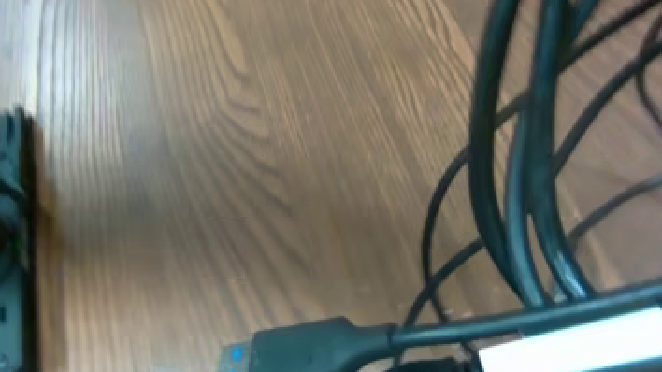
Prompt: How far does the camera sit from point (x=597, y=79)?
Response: About 42.7 centimetres

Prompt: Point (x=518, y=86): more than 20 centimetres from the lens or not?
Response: Yep

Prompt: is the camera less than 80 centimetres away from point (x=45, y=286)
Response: Yep

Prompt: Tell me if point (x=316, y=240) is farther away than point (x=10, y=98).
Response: Nope

